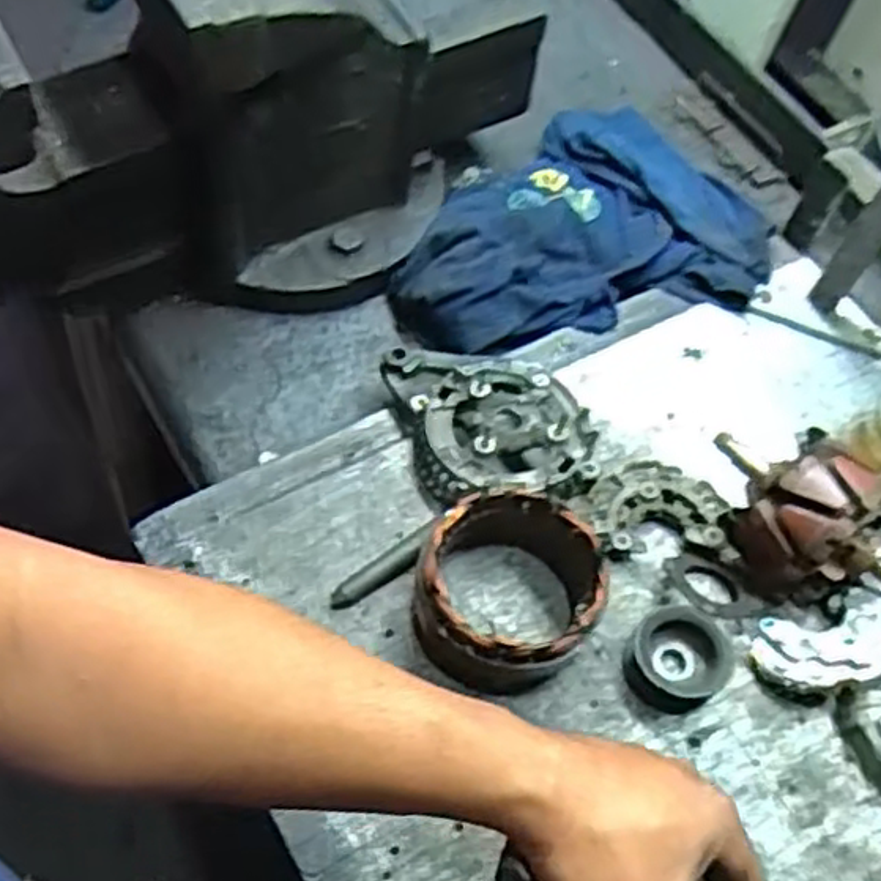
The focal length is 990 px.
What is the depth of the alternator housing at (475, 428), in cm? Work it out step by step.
Edges: (400, 429), (595, 429)
Actual size: about 13.9 cm
Size in pixels = 595 - 400 = 195 px
Depth = focal length * actual size / size in pixels = 990 * 13.9 / 195 = 70.6 cm
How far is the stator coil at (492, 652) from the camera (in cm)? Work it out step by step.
Edges: (510, 490), (510, 696)
Actual size: about 13.1 cm
Size in pixels = 696 - 490 = 206 px
Depth = focal length * actual size / size in pixels = 990 * 13.1 / 206 = 63.0 cm
